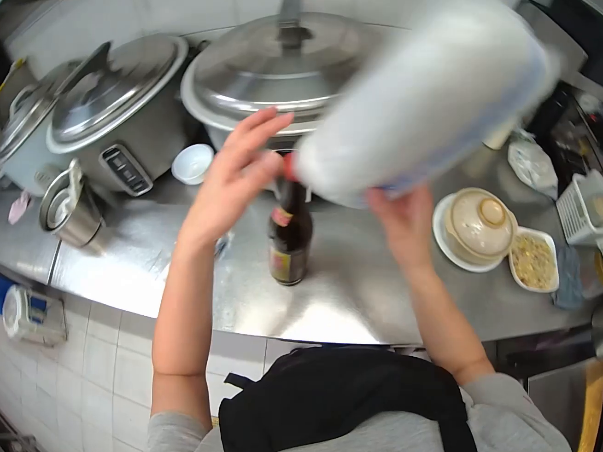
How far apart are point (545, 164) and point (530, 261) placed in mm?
308

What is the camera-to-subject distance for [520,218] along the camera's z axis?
617mm

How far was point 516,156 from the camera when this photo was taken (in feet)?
1.901

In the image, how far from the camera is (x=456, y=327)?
0.303 m

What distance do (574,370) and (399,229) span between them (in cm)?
58.7

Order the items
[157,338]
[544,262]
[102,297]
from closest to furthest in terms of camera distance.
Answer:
[157,338] → [544,262] → [102,297]

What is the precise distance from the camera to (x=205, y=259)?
254 millimetres

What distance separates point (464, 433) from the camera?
15.5cm

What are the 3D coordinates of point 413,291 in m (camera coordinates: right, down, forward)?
(0.130, 0.077, 0.306)

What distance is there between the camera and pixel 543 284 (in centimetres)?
43.4

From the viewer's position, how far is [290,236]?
40.5 centimetres

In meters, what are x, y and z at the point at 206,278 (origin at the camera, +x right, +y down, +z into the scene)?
(-0.094, 0.051, 0.264)

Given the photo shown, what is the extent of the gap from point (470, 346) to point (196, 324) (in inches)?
13.43

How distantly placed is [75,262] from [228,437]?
70.2 centimetres

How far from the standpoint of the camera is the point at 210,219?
230 mm

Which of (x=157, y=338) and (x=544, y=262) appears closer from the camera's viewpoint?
(x=157, y=338)

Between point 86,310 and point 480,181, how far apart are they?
2.095m

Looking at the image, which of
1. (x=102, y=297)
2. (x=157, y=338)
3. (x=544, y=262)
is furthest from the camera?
(x=102, y=297)

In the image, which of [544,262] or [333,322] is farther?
[333,322]

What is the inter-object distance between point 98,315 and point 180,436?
161.8 cm

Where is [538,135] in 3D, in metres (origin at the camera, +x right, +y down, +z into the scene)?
(0.772, -0.305, 0.650)

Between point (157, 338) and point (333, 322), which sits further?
point (333, 322)

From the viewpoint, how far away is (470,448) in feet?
0.455
